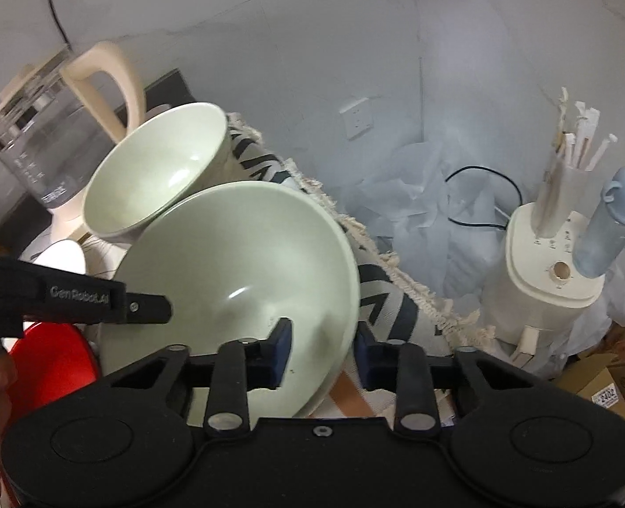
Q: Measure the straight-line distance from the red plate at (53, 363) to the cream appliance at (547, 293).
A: Around 0.586 m
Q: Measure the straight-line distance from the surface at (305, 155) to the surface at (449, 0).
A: Around 0.479 m
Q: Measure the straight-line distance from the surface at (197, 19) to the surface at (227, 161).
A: Around 0.346 m
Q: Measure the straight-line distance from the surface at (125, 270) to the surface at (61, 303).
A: Around 0.072 m
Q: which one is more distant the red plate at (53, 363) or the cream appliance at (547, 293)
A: The cream appliance
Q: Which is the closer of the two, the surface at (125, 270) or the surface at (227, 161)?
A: The surface at (125, 270)
